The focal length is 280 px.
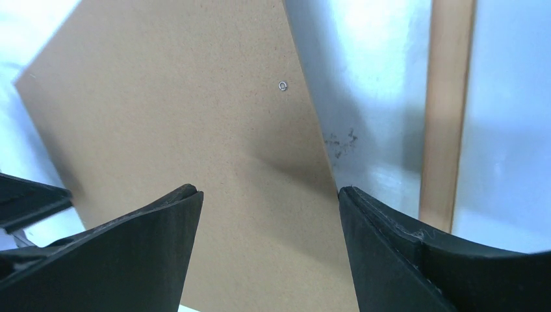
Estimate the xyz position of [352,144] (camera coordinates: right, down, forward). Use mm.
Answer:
(49, -7, 176)

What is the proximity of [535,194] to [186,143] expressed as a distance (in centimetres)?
21.7

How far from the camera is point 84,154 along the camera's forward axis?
0.318 meters

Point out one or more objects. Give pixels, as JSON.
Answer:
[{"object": "small metal ring", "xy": [282, 86]}]

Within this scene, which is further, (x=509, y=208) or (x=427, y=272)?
(x=509, y=208)

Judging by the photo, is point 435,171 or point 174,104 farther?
point 174,104

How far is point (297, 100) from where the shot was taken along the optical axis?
0.163 meters

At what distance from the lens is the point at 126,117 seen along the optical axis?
252 millimetres

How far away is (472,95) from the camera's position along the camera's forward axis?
13.8cm

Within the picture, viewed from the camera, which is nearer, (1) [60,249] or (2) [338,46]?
(1) [60,249]

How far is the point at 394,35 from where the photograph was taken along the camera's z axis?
144 mm

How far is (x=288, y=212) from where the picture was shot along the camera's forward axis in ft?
0.620

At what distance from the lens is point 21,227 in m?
0.351

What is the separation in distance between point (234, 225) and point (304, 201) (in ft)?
0.227

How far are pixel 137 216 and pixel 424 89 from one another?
0.479 feet

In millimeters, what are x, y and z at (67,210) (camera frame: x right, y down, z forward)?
(-304, 81, 412)

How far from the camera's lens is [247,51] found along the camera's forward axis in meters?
0.168
